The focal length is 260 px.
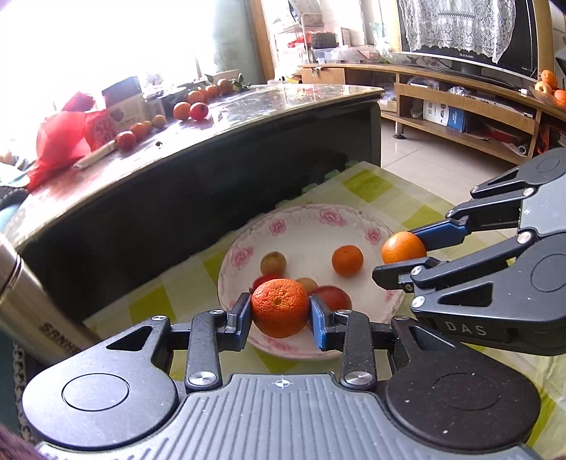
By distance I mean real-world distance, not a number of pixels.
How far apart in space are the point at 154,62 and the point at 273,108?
95.38 inches

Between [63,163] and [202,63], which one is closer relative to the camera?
[63,163]

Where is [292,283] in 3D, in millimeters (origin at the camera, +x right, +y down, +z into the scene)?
(6, 25, 144)

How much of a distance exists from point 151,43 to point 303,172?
248.9 cm

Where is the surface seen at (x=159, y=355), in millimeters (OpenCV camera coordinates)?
(-41, 39, 75)

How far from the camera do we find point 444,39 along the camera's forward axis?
81.0 cm

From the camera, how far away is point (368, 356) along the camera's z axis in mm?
71

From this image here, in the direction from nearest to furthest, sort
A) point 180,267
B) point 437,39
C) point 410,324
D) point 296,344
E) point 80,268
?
1. point 410,324
2. point 296,344
3. point 80,268
4. point 180,267
5. point 437,39

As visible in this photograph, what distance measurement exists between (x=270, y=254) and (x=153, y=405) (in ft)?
0.721

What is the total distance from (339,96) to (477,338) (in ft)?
1.123

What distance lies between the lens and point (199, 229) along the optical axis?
312 millimetres

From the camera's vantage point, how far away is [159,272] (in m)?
0.307

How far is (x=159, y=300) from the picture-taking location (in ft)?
0.919

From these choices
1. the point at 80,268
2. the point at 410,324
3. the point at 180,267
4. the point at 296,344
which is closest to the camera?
the point at 410,324

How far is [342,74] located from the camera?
133.5 centimetres

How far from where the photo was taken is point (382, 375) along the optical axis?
18.5 cm

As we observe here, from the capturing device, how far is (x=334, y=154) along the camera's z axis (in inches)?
15.06

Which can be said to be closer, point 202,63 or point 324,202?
point 324,202

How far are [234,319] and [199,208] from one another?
8.44 inches

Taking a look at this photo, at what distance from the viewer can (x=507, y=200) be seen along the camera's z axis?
0.338 ft

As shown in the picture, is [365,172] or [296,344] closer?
[296,344]

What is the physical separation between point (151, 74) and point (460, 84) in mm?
1359

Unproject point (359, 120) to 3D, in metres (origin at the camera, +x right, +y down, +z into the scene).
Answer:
(0.124, -0.187, 0.378)
